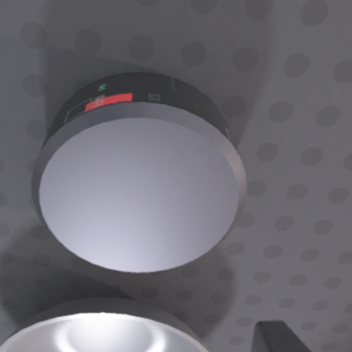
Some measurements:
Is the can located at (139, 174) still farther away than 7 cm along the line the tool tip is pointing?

no

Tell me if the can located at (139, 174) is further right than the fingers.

yes

